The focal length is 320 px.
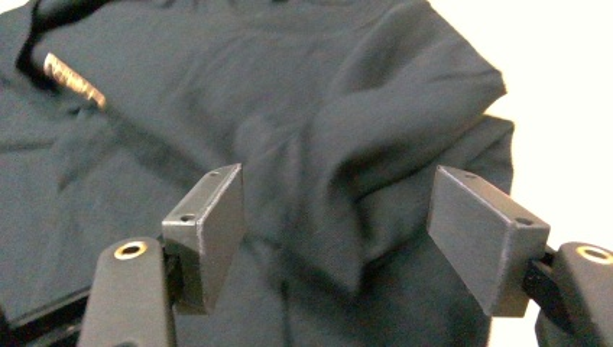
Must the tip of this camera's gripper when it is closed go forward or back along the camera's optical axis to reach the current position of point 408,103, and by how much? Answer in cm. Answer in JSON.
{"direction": "forward", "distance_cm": 3.2}

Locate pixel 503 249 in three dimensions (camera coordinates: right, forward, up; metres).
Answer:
(0.044, 0.070, -0.017)

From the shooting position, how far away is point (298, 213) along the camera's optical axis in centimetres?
12.5

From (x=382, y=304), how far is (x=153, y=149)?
0.15 metres

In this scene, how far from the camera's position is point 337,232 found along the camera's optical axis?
0.377ft

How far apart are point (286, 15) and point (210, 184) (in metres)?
0.21

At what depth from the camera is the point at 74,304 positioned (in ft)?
0.20

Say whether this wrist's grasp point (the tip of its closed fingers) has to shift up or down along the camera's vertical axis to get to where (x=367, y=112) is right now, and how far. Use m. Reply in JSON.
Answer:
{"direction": "up", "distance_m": 0.034}

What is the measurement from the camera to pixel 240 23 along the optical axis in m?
0.23

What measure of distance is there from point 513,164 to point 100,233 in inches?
8.35

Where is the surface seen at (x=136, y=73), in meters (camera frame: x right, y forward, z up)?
(-0.109, 0.200, 0.064)

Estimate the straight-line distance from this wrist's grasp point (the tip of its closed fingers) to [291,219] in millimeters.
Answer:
22

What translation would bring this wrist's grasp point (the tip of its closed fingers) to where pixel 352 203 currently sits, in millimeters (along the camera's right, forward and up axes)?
(10, 16, -6)

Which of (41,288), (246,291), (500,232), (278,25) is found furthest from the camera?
(278,25)

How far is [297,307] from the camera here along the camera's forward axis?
110 millimetres

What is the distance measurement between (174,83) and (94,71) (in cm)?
7.0

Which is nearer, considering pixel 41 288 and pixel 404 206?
pixel 404 206

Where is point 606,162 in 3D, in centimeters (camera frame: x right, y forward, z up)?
(13.5, 14.0, 0.5)

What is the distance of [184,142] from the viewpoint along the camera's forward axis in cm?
17.2

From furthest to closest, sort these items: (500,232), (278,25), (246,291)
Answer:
(278,25)
(246,291)
(500,232)

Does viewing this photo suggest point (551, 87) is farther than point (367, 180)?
Yes

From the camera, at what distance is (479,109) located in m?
0.14

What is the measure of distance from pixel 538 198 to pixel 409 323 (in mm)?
87

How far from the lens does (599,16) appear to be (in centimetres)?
19.1

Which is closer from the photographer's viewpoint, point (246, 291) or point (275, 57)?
point (246, 291)

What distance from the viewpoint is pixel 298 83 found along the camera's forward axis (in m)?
0.18

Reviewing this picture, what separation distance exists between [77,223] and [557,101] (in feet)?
0.88
